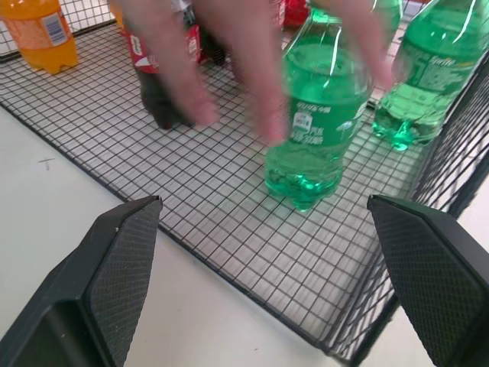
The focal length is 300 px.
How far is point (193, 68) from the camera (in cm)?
14.7
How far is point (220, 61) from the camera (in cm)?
39.4
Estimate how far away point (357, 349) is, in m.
0.119
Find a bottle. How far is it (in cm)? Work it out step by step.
Position in the image: (440, 53)
Edge pixels: (399, 51), (463, 86)
Apparent span = sqrt((463 - 399)^2 + (86 - 51)^2) = 73 px
Actual span ≈ 5.9 cm
Depth = focal length * actual span / apparent span = 300 * 5.9 / 73 = 24.2 cm
